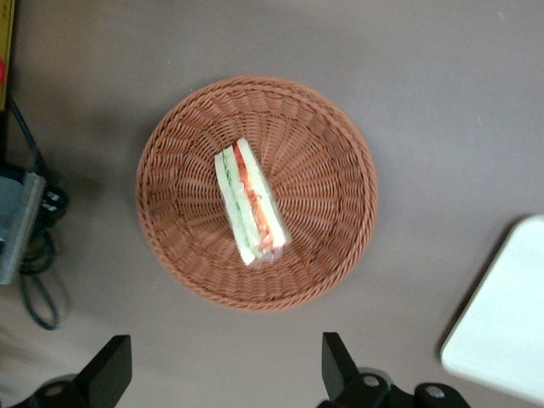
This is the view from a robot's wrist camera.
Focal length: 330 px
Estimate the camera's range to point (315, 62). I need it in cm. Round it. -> 41
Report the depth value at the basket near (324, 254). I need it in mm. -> 448
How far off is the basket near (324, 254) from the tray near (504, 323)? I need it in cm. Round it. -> 30
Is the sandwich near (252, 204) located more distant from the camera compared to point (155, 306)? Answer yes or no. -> no
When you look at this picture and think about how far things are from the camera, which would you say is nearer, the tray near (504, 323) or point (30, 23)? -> point (30, 23)
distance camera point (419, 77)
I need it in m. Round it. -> 0.41
